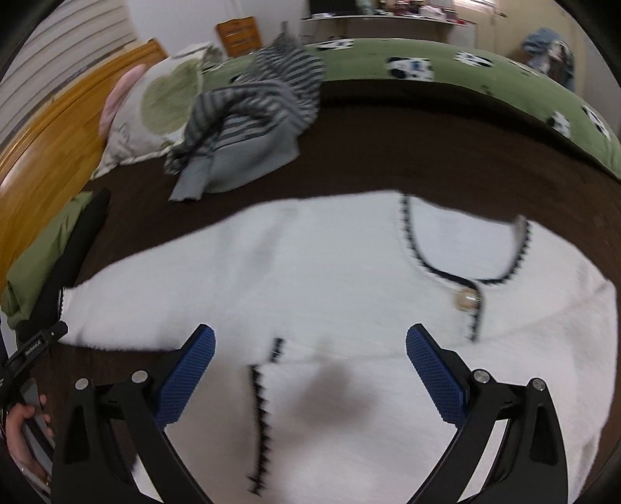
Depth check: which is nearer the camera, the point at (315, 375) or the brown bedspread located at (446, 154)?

the point at (315, 375)

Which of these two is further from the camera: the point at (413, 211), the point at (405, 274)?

the point at (413, 211)

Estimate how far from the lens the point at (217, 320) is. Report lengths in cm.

roughly 21.7 centimeters

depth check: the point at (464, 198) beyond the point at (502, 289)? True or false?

true

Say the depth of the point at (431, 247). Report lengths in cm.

roughly 22.2 centimeters

